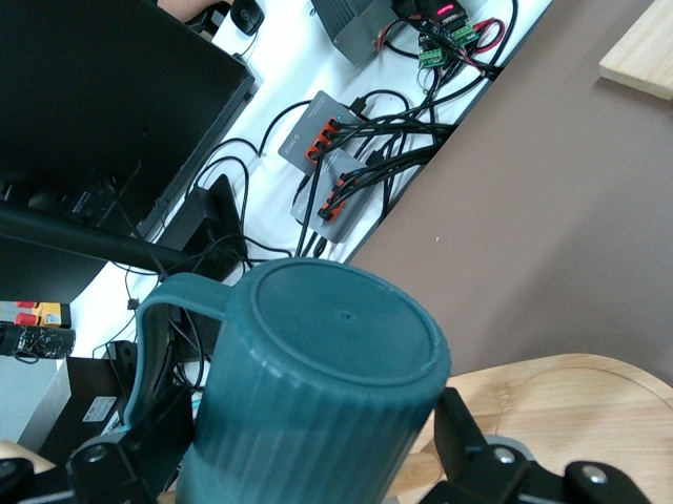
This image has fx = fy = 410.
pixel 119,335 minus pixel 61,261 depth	6.0 inches
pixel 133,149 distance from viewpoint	20.6 inches
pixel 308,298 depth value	5.2 inches
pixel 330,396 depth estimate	4.1 inches
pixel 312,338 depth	4.6 inches
